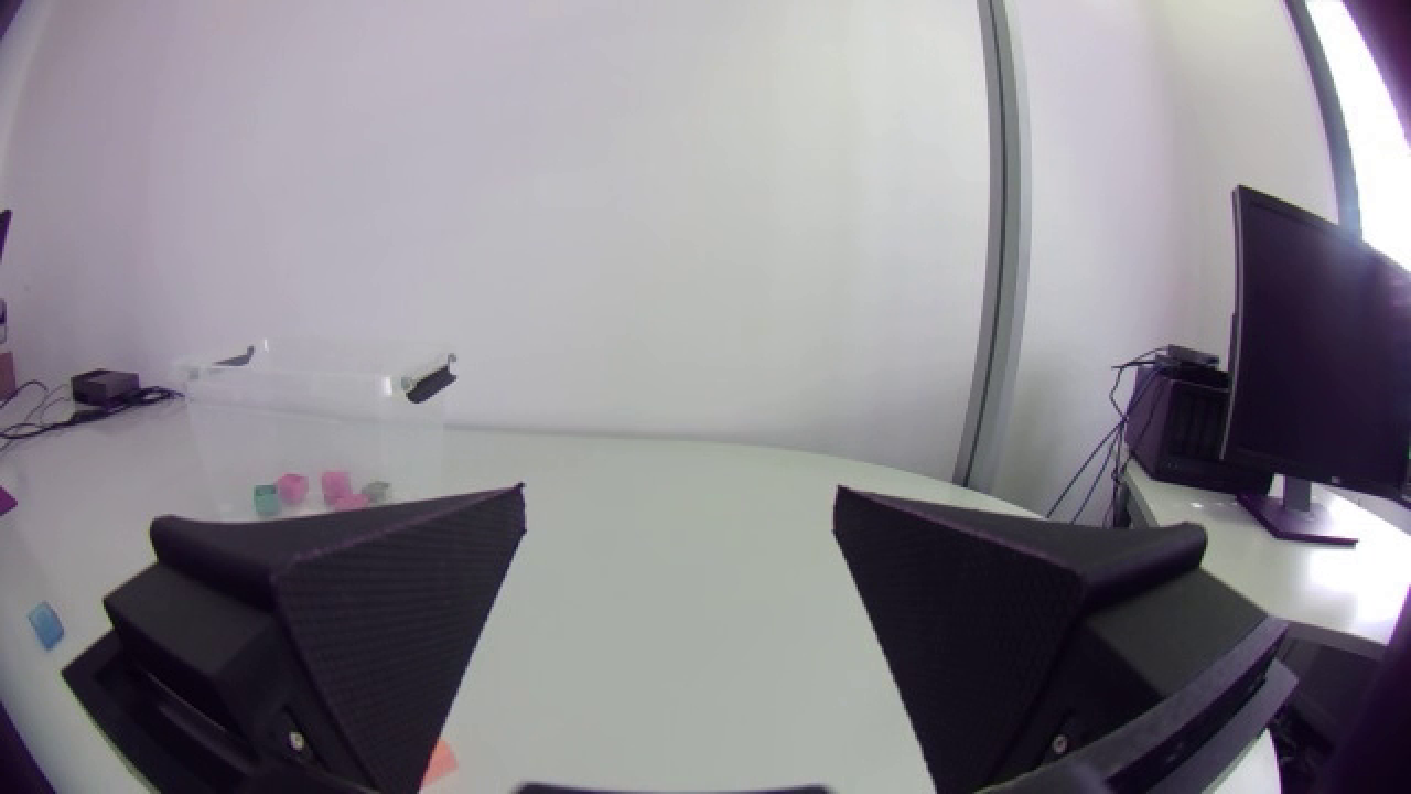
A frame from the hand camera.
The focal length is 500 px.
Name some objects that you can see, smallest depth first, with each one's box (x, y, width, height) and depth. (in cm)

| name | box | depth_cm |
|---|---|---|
| orange block | [421, 739, 38, 48] | 18.1 |
| clear plastic bin | [176, 340, 278, 181] | 32.2 |
| green cube | [254, 485, 26, 33] | 32.7 |
| pink cube | [276, 474, 33, 33] | 32.8 |
| pink cube | [322, 470, 31, 37] | 33.3 |

